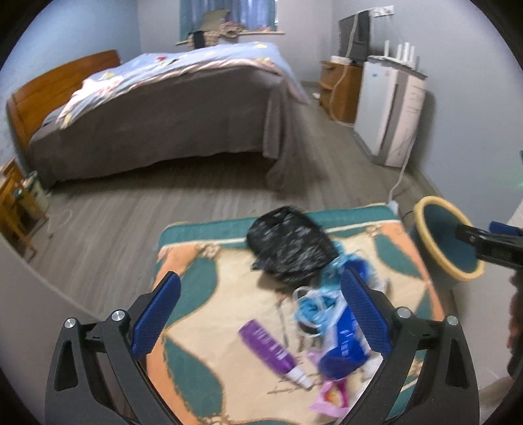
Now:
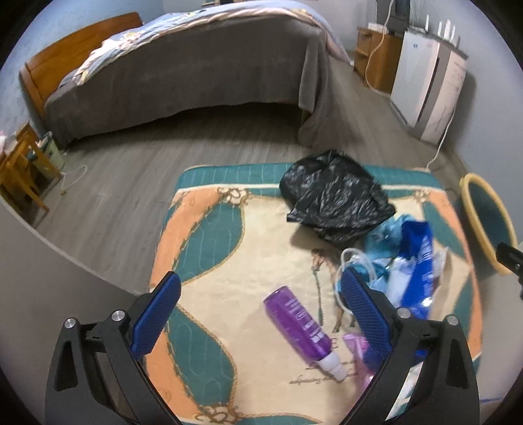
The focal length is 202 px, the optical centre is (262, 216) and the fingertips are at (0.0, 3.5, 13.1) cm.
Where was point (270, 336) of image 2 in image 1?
[247, 358]
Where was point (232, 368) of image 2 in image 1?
[221, 385]
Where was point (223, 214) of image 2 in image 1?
[201, 266]
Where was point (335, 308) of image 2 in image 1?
[297, 333]
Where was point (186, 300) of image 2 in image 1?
[179, 334]
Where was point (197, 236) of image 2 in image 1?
[183, 285]
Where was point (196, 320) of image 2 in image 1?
[188, 350]
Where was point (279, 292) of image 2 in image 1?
[249, 324]
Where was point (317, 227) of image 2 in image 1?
[276, 273]
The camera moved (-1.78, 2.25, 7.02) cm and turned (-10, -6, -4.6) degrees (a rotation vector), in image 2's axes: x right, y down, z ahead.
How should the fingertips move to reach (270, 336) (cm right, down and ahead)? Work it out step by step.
Match in image 1: (247, 358)
Lens distortion: too large to triangulate
Estimated depth ~ 19.3 cm
Right of the camera ~ 0.9 cm
Down from the camera ~ 13.2 cm
Offset = (right, down, depth) - fingertips = (0.9, 13.2, 19.3) - (0.0, 3.5, 13.1) = (0.9, 9.7, 6.2) cm
Is that point where the fingertips would close? no
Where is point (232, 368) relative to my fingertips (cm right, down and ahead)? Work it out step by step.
Match in image 1: (221, 385)
Lens distortion: too large to triangulate
Estimated depth ~ 17.2 cm
Right of the camera ~ -3.2 cm
Down from the camera ~ 16.6 cm
Offset = (right, down, depth) - fingertips = (-3.2, 16.6, 17.2) - (0.0, 3.5, 13.1) = (-3.2, 13.1, 4.1) cm
Is that point where the fingertips would close? no
